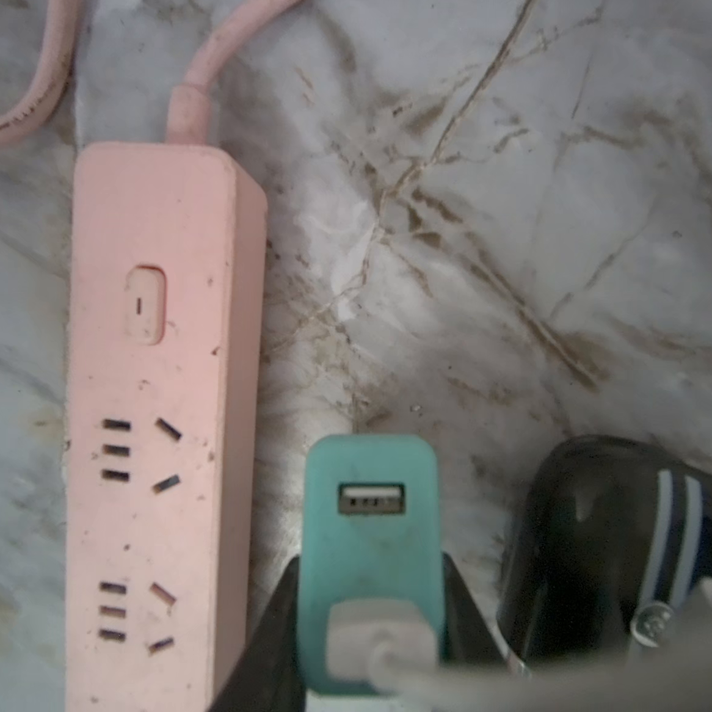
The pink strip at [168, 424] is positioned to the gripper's left.
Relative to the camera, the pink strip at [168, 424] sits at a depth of 107 millimetres.
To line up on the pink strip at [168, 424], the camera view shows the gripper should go up.
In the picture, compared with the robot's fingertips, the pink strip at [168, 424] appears higher.
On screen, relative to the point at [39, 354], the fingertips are lower.
